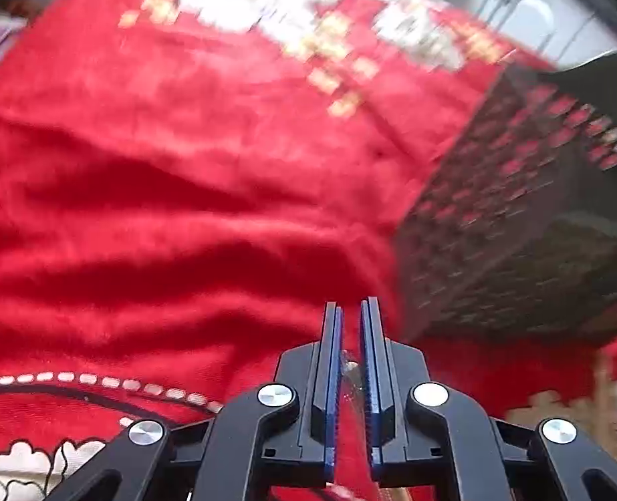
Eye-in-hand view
<question>Please tell me the depth of the black lattice basket located at (559, 208) as seen from the camera. Give it in millimetres. Roughly is fine. Tell me briefly.</question>
<answer>Somewhere near 110 mm.</answer>
<question>Between the surface at (7, 284) and the surface at (563, 388), which is further from where the shot was taken? Tell me briefly.</question>
<answer>The surface at (563, 388) is further away.</answer>
<question>Locate the red floral cloth with one point.</question>
<answer>(132, 195)</answer>
<question>In the actual world, the surface at (575, 0) is how far from the surface at (498, 10) (millimetres)? Roughly is fine. Tell me briefly.</question>
<answer>Best guess: 346 mm.</answer>
